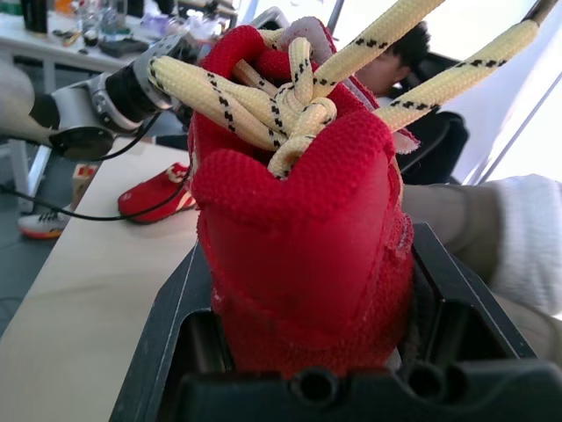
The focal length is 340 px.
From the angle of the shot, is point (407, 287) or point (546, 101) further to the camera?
point (546, 101)

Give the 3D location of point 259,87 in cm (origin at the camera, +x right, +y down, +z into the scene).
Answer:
(-0.4, -2.7, 7.5)

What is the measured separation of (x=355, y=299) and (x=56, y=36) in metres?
1.393

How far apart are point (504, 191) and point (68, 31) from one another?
1.391 meters

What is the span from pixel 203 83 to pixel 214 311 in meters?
0.043

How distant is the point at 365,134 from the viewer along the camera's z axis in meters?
0.058

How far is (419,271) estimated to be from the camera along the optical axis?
6.9 centimetres

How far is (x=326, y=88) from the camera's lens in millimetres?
69

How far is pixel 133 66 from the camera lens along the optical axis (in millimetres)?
352

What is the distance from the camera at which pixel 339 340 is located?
63 mm

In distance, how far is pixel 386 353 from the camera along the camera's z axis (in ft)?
0.219

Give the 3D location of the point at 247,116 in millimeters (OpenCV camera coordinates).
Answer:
(-6, -18, 65)

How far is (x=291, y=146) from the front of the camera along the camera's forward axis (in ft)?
0.202

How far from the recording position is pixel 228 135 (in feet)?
0.220

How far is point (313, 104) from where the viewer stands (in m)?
0.067

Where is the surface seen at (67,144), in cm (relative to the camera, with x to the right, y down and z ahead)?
(-23.1, -7.2, 37.4)

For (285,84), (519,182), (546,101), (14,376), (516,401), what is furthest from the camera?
(546,101)

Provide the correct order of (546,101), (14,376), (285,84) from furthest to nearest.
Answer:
(546,101), (14,376), (285,84)

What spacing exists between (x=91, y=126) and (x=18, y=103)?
2.54 inches

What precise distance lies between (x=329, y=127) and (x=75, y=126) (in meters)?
0.385

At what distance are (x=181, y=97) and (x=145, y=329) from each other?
44mm

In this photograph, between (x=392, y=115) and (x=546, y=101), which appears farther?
(x=546, y=101)
